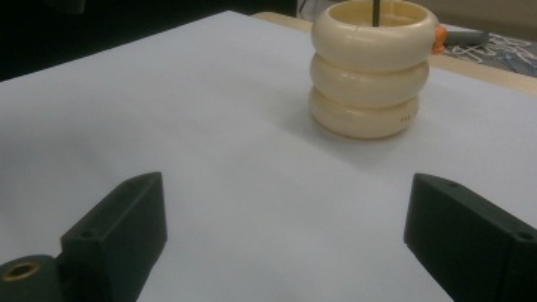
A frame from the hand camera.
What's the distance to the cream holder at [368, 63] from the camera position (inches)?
That's 9.7 inches.
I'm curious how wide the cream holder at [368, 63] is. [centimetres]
roughly 9.4 centimetres
